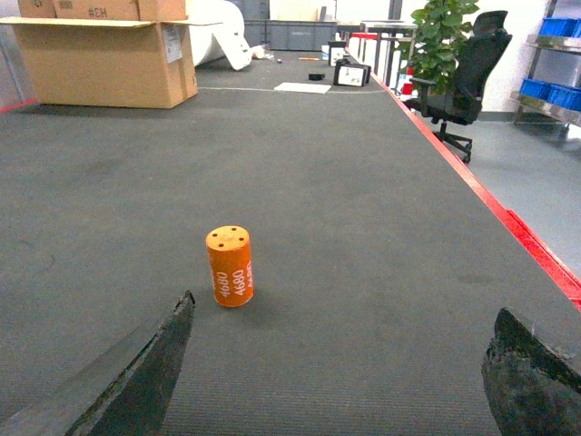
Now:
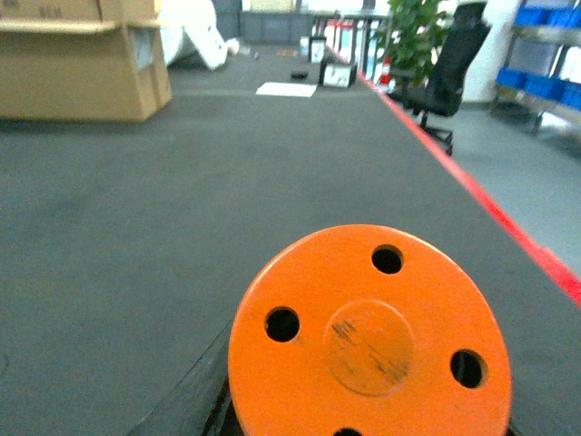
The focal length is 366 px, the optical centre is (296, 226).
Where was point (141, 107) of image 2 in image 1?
[169, 95]
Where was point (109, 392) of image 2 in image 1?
[127, 280]
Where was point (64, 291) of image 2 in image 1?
[97, 219]
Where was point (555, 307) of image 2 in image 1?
[504, 249]
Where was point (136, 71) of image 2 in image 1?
[166, 63]
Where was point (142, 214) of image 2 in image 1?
[163, 173]
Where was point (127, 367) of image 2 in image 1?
[142, 267]
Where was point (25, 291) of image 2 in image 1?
[67, 218]
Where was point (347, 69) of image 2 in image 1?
[360, 70]
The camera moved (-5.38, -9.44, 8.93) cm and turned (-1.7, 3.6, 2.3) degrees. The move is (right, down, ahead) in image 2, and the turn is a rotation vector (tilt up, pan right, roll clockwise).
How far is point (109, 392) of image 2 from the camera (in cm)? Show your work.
Match in image 1: (127, 280)
Lens distortion: small
Without the rotation = (127, 280) rotated by (1.7, -3.6, -2.3) degrees = (101, 278)
Shift in y = 278 - 392 = -114 px
Pixels from centre = 278 - 226 = 52 px
Depth = (focal length * move down - pixels from centre * move ahead) / shift = (366 * (-9.44) - 52 * 8.93) / (-114) = (-3455.04 - 464.36) / (-114) = -3919.4 / (-114) = 34.4 cm
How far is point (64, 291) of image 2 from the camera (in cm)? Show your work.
Match in image 1: (97, 219)
Lens distortion: small
Without the rotation = (97, 219) rotated by (1.7, -3.6, -2.3) degrees = (66, 216)
Shift in y = 216 - 291 = -75 px
Pixels from centre = 216 - 226 = -10 px
Depth = (focal length * move down - pixels from centre * move ahead) / shift = (366 * (-9.44) - (-10) * 8.93) / (-75) = (-3455.04 - (-89.3)) / (-75) = -3365.74 / (-75) = 44.9 cm
